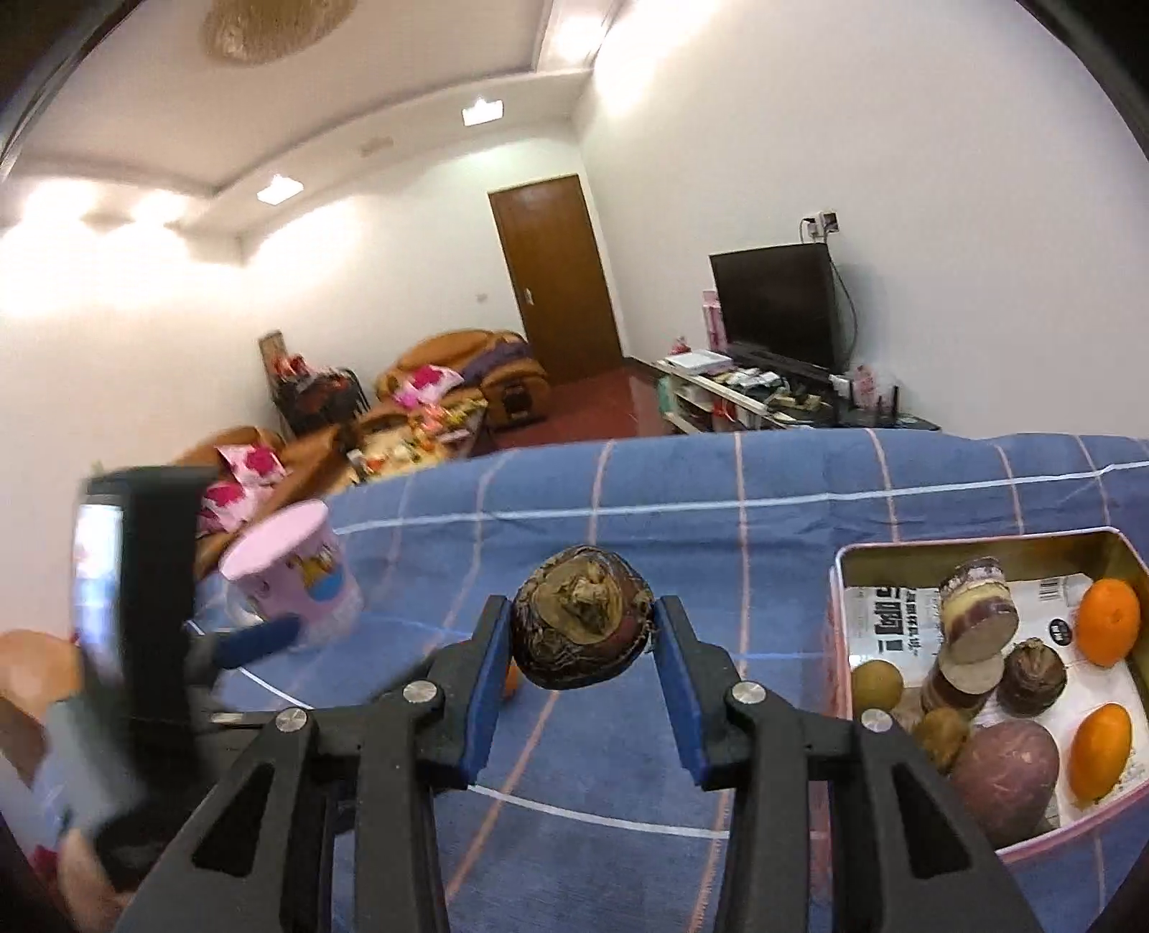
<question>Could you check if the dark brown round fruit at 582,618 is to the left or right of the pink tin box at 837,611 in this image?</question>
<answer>left</answer>
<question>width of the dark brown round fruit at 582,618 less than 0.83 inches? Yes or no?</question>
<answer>No</answer>
